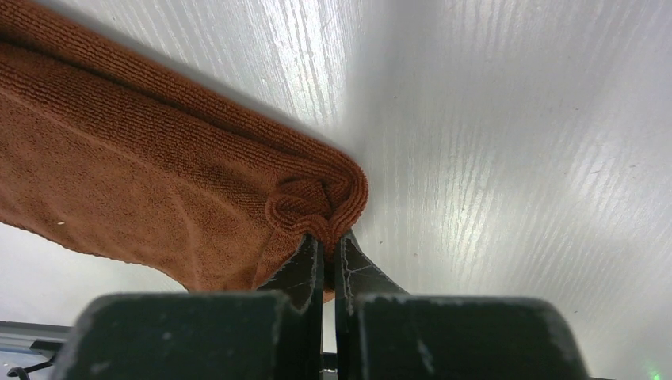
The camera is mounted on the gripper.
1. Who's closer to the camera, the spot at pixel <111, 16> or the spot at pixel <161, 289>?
The closer one is the spot at pixel <111, 16>.
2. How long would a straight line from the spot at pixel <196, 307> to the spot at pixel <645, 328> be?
About 278 millimetres.
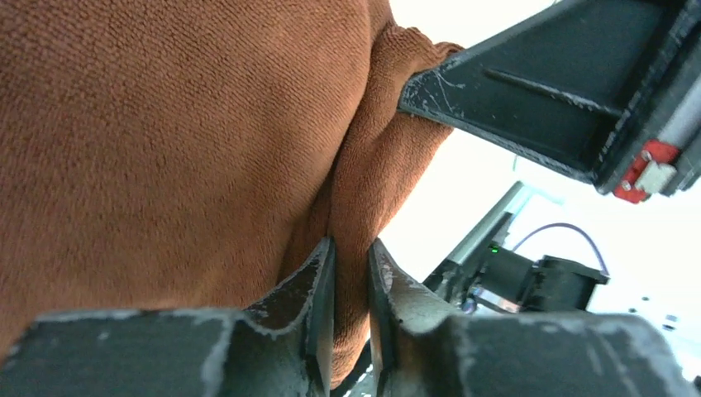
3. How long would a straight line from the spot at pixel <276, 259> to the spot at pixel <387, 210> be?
About 50 millimetres.
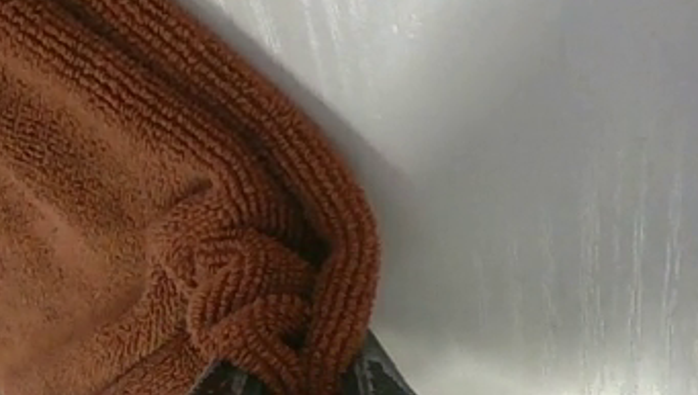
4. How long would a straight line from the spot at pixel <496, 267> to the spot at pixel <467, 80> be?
About 33 millimetres.
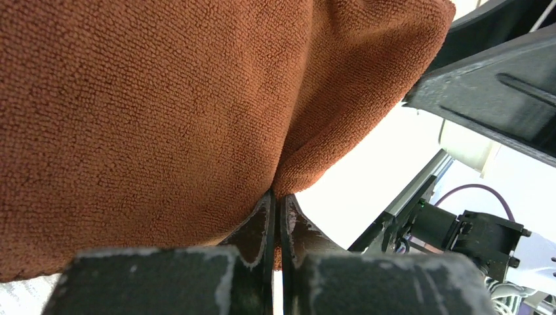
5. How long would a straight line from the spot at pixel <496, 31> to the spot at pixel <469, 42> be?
About 15 millimetres.
